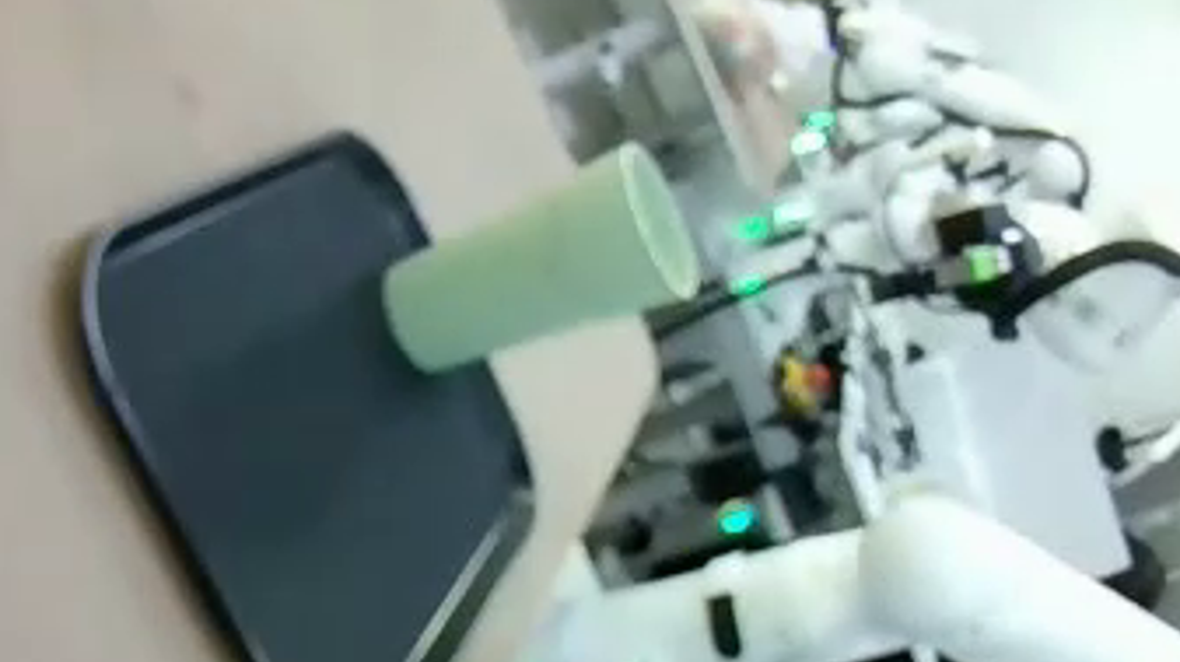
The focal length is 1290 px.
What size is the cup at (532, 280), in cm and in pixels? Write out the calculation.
Physical size ~ 17.3 cm
Edges: (403, 346), (676, 209)
Size in pixels = sqrt((676 - 403)**2 + (346 - 209)**2) = 305 px
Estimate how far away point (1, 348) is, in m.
0.441
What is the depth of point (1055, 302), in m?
0.989
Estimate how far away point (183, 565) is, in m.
0.498
